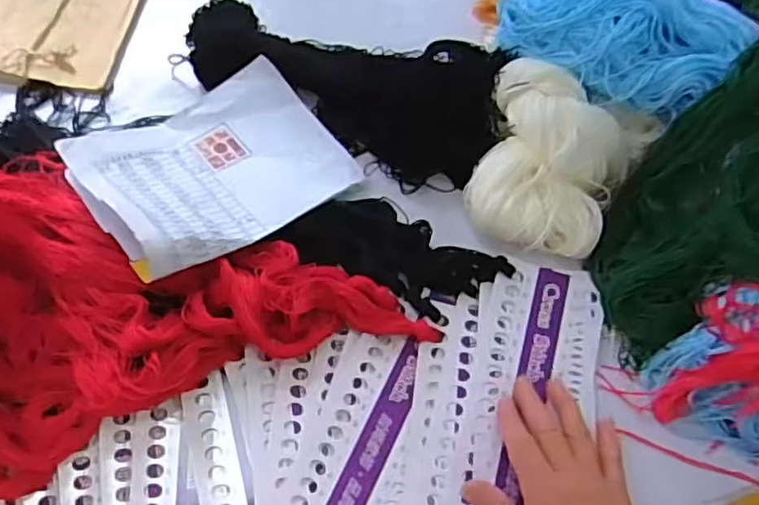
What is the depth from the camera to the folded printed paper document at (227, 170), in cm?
49.5
